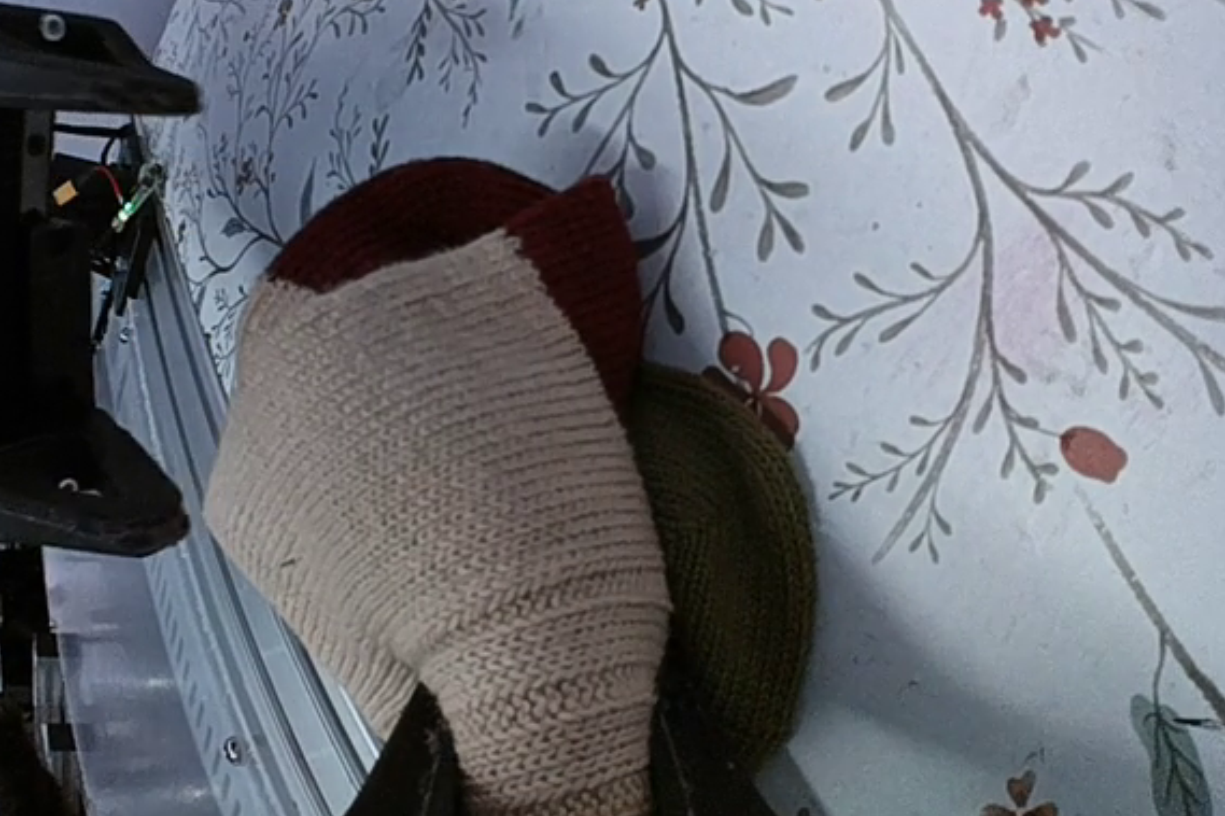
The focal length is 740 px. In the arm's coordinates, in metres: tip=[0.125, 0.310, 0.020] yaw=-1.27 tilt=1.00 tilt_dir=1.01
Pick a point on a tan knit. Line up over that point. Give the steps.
Tan knit: pixel (427, 489)
Where the gripper would land: (557, 686)
Offset right in the picture ~ 0.005 m, ignoring height (the point only appears left of the landing spot because of the viewpoint)
Offset up in the picture ~ 0.028 m
Picture right, in the arm's axes = (cos(yaw), sin(yaw)) = (cos(-1.27), sin(-1.27)) = (0.296, -0.955)
Picture up, in the arm's axes = (-sin(yaw), cos(yaw)) = (0.955, 0.296)
Move = offset right * picture right + offset up * picture up = 0.005 * (0.296, -0.955) + 0.028 * (0.955, 0.296) = (0.028, 0.004) m
Goal = tip + move = (0.125, 0.310) + (0.028, 0.004) = (0.153, 0.314) m
Distance to move = sqrt(0.028**2 + 0.004**2) = 0.028 m
Lined up to begin with (within 0.02 m)? 0.028 >= 0.02, so no
